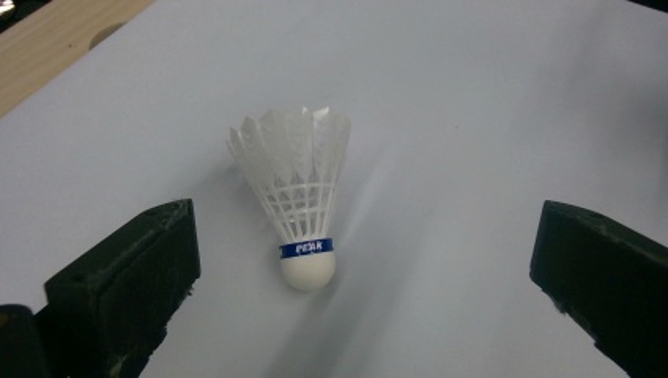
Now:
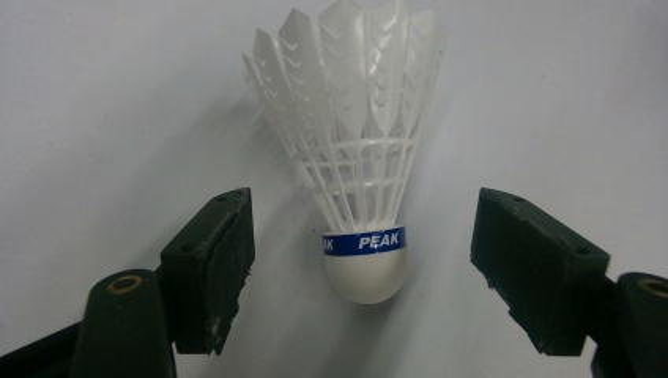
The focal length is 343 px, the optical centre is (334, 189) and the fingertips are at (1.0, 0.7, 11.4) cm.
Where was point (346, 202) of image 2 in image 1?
[288, 224]
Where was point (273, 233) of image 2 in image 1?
[251, 249]
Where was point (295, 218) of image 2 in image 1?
[267, 238]
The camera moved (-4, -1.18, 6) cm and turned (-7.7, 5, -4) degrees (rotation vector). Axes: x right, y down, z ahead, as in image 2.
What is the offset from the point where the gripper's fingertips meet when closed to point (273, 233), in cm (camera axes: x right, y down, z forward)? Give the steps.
Match in image 1: (251, 249)
Lens distortion: small
Corrected for the turn = (251, 249) rotated by (7.7, -5, 4) degrees = (217, 196)
Parallax in x = 217 - 273 = -56 px
Pixels from centre = 217 - 334 = -117 px
Depth = (focal length × move right - pixels from centre × move ahead) / parallax = (343 × (-4) - (-117) × 6) / (-56) = (-1372 - (-702)) / (-56) = -670 / (-56) = 12.0 cm
Right of the camera = (x - centre x) × depth / focal length = (273 - 334) × 12.0 / 343 = -2.1 cm
Down from the camera = (y - centre y) × depth / focal length = (233 - 189) × 12.0 / 343 = 1.5 cm
From the fingertips = (right, down, depth) - fingertips = (-2.1, 1.5, 12.0) - (1.0, 0.7, 11.4) = (-3.1, 0.8, 0.6) cm
Is that point where the fingertips would close? maybe
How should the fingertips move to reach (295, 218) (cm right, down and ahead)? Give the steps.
Match in image 1: (267, 238)
Lens distortion: small
Corrected for the turn = (267, 238) rotated by (7.7, -5, 4) degrees = (234, 186)
Parallax in x = 234 - 295 = -61 px
Pixels from centre = 234 - 334 = -100 px
Depth = (focal length × move right - pixels from centre × move ahead) / parallax = (343 × (-4) - (-100) × 6) / (-61) = (-1372 - (-600)) / (-61) = -772 / (-61) = 12.7 cm
Right of the camera = (x - centre x) × depth / focal length = (295 - 334) × 12.7 / 343 = -1.4 cm
Down from the camera = (y - centre y) × depth / focal length = (218 - 189) × 12.7 / 343 = 1.1 cm
From the fingertips = (right, down, depth) - fingertips = (-1.4, 1.1, 12.7) - (1.0, 0.7, 11.4) = (-2.4, 0.4, 1.3) cm
Is that point where the fingertips would close? maybe
